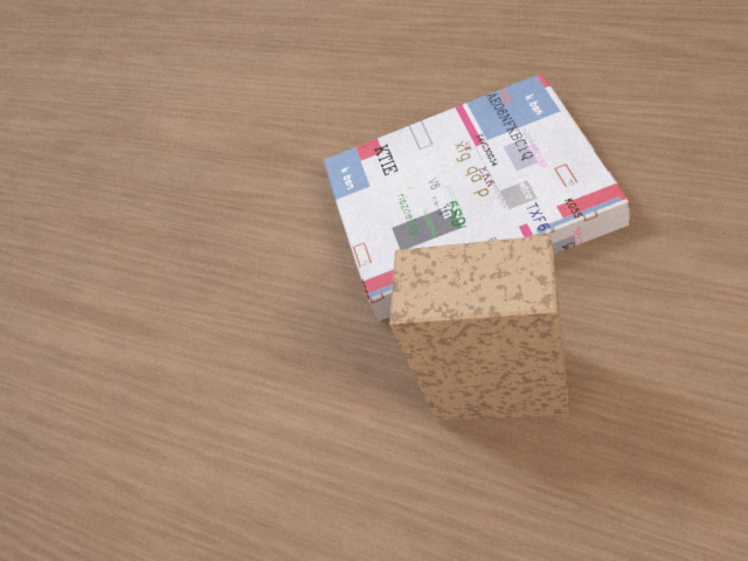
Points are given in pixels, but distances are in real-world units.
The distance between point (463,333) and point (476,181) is 96 millimetres.
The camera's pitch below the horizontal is 52 deg.
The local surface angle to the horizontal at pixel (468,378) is 90 deg.
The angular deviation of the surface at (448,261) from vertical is 90 deg.
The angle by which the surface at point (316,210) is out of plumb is 90 deg.
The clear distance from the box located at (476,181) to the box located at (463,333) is 22 millimetres.
